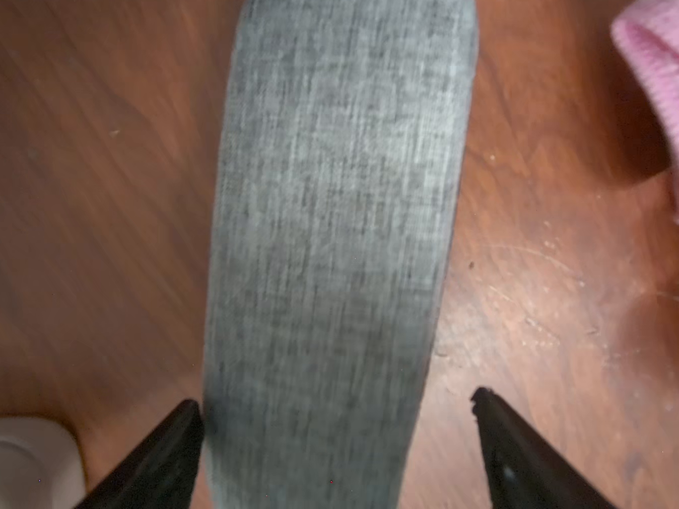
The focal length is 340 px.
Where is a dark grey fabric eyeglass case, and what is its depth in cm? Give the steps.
Pixel: (337, 167)
Endpoints: (214, 208), (450, 240)
Size in the image = sqrt((450 - 214)^2 + (240 - 208)^2) = 238 px
Actual size ≈ 5.6 cm
Distance from the camera = focal length * actual size / size in the image = 340 * 5.6 / 238 = 8.0 cm
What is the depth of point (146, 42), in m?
0.106
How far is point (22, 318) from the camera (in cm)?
11.2
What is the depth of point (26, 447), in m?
0.105
